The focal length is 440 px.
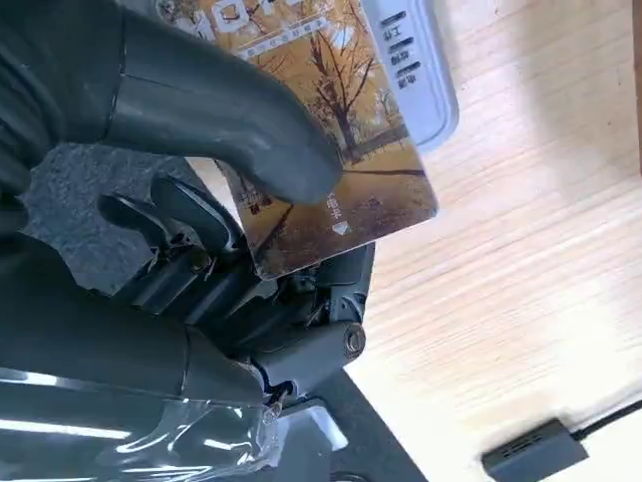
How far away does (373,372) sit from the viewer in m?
0.29

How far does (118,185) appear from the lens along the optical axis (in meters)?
0.71

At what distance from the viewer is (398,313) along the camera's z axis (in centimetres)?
25.9

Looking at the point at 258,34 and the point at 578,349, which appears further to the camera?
the point at 578,349

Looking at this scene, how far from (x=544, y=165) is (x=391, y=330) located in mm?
127

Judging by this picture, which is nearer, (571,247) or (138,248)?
(571,247)

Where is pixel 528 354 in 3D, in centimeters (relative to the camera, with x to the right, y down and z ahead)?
(14.6, 8.0, 30.1)

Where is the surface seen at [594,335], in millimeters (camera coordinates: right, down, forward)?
(192, 67, 298)

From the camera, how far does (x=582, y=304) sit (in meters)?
0.28

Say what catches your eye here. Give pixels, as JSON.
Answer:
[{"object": "card", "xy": [338, 150]}]

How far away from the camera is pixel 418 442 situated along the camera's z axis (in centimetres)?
35.4

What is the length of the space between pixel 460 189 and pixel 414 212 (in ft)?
0.33

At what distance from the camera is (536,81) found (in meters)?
0.18

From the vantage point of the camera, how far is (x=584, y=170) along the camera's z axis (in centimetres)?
21.3

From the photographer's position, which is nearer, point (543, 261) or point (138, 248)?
point (543, 261)

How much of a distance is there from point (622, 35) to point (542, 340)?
19.5 centimetres

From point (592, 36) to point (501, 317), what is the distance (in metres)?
0.17

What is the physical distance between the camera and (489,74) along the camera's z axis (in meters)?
0.18
